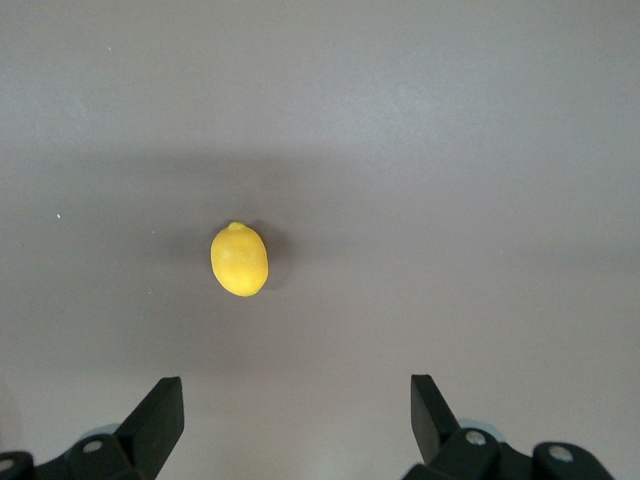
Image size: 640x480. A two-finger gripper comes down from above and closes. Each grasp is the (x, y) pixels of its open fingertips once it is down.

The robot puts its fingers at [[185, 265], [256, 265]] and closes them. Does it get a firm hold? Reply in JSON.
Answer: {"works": false, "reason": "finger_hits_object"}

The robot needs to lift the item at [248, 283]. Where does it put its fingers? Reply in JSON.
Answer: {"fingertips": [[206, 258], [276, 256]]}

